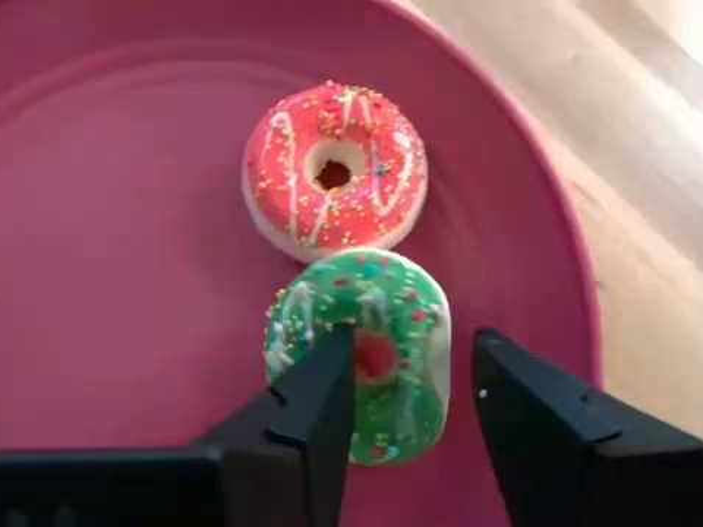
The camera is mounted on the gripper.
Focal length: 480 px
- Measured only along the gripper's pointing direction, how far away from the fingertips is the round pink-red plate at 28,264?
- 0.019 m
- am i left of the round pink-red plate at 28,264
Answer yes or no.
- no
